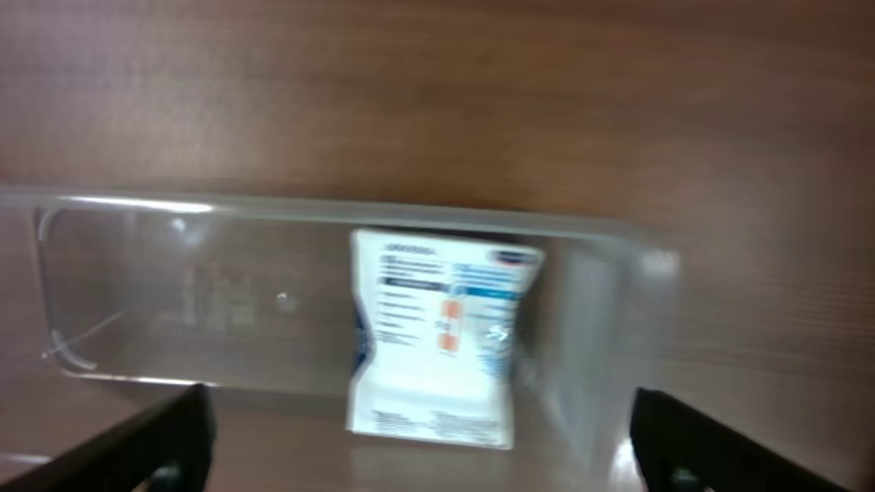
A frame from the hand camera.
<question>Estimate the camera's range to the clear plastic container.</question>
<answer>The distance from the camera to the clear plastic container comes out to 25.7 centimetres.</answer>
